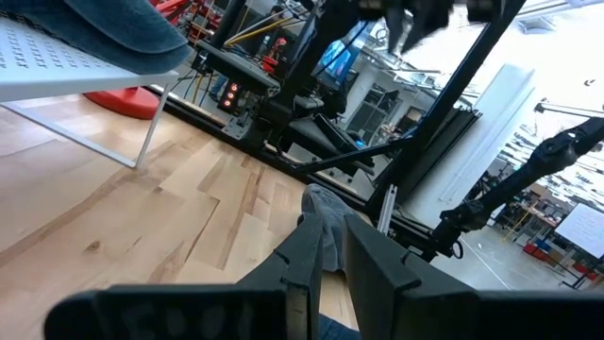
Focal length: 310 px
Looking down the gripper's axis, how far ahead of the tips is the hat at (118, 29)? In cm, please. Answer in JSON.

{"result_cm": 24.7}

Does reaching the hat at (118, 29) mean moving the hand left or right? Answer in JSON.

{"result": "left"}

